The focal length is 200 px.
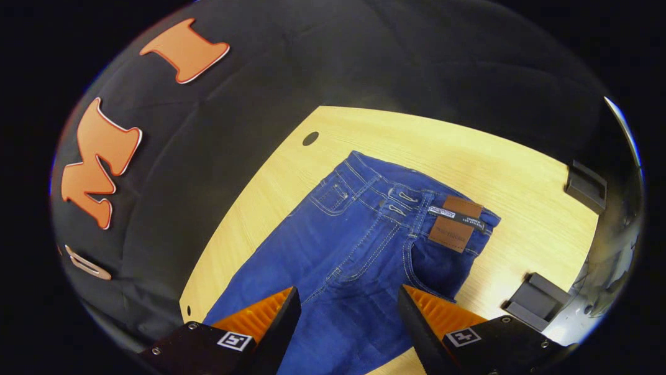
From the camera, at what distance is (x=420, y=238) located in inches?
7.06

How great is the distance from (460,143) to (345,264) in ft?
0.860

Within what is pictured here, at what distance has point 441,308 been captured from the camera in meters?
0.083

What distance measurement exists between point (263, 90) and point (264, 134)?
6.12 inches

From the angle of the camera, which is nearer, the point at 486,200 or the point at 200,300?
the point at 486,200

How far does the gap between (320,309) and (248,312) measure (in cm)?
15.3

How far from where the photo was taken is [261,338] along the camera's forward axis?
0.064 m

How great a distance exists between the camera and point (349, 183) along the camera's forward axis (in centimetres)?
32.7

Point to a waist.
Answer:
(373, 181)

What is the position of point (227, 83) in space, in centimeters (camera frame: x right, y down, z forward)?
(-27.8, -31.5, 39.7)

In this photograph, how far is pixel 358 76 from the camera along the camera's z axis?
1.933 ft

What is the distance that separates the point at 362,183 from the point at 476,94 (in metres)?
0.613

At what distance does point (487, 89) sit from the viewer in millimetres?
433

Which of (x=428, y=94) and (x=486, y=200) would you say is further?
(x=428, y=94)

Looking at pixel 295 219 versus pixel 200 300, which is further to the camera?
pixel 200 300

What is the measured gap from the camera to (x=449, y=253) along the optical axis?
0.501 feet

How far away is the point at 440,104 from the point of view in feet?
1.969

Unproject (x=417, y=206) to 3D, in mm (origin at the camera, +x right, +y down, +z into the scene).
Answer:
(91, 21, 198)
